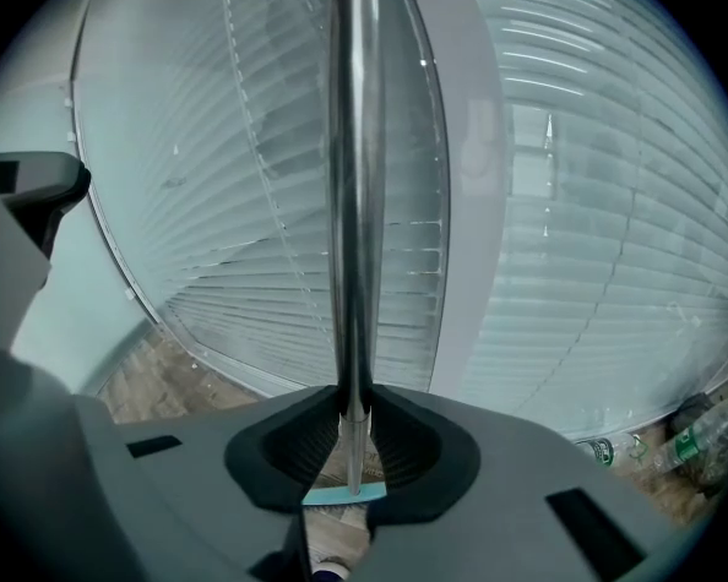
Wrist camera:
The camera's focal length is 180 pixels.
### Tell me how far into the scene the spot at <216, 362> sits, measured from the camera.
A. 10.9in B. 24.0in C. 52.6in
B

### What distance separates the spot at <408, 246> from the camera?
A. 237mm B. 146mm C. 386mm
B

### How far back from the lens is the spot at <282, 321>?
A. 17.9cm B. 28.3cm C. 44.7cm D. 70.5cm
B

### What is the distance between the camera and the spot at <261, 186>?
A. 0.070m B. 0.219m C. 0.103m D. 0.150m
D

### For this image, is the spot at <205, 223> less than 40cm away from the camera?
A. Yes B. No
A

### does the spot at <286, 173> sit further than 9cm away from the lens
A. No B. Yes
B

